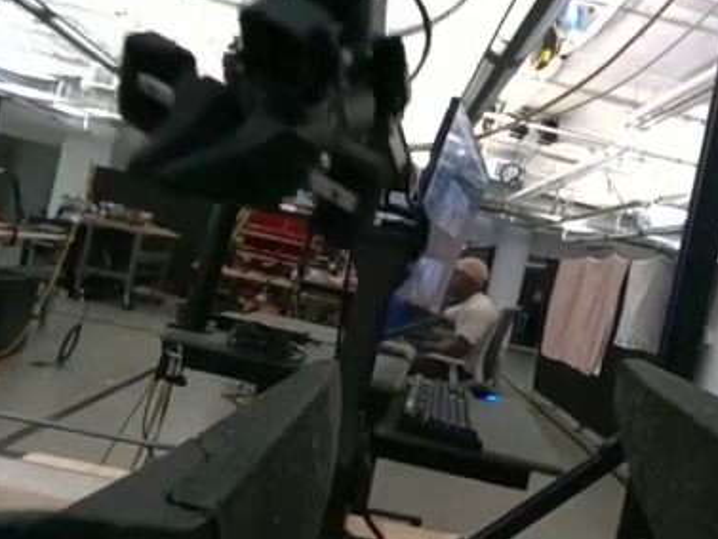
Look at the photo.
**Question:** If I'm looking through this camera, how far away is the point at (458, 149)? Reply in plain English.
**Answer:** It's about 3.6 feet away.

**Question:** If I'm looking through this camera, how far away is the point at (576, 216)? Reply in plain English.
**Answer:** It's about 17.9 feet away.

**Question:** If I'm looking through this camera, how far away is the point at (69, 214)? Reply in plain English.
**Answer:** It's about 17.9 feet away.

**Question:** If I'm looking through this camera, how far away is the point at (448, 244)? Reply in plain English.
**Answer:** It's about 4.2 feet away.

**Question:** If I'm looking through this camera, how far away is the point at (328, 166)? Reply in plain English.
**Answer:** It's about 1.2 feet away.

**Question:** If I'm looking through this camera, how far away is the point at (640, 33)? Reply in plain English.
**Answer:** It's about 12.1 feet away.

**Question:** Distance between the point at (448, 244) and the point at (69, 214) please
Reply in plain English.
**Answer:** 16.2 feet or so.

